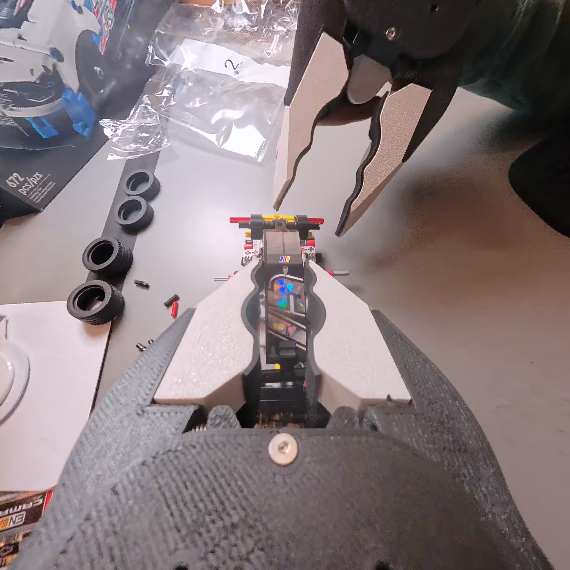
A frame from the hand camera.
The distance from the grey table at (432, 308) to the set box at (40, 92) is 489 mm.
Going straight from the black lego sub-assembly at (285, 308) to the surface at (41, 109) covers 387 mm.
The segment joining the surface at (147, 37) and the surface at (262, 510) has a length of 544 mm.
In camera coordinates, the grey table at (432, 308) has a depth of 231 mm.
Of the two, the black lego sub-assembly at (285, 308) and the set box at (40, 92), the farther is the set box.
